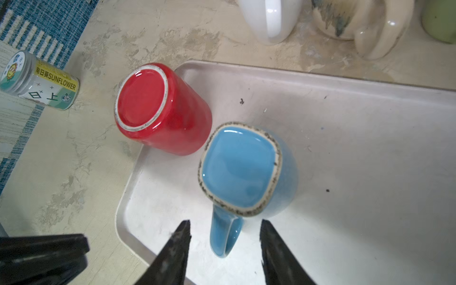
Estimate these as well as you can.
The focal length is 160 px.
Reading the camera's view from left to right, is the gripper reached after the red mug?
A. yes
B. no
A.
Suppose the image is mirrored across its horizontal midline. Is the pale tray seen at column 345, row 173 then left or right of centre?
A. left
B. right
B.
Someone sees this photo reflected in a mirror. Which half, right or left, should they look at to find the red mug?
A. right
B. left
A.
